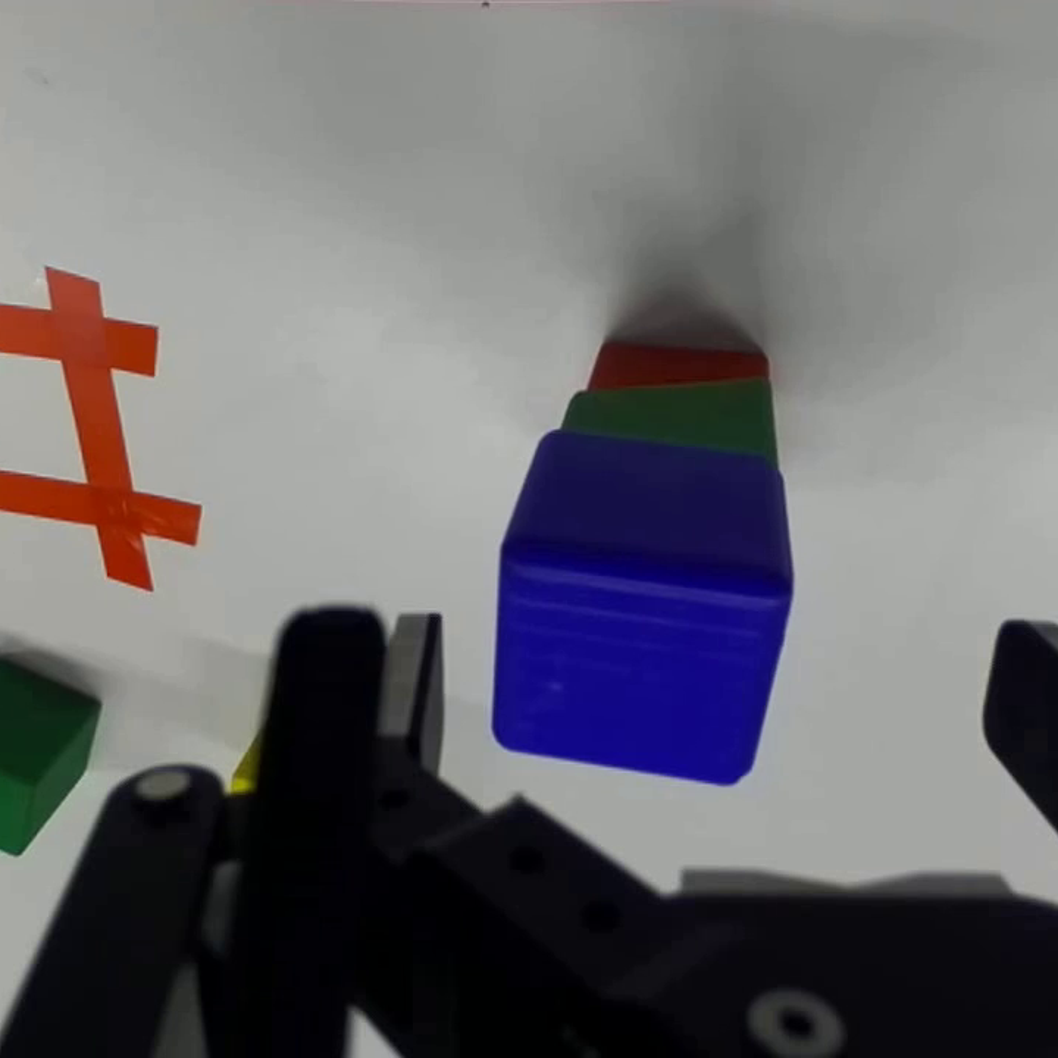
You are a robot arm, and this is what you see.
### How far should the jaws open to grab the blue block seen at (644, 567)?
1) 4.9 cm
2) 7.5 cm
1

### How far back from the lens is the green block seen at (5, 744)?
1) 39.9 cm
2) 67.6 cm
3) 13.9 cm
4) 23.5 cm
1

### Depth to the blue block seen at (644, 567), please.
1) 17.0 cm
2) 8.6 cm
1

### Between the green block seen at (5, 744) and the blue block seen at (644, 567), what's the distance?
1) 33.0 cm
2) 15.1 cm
1

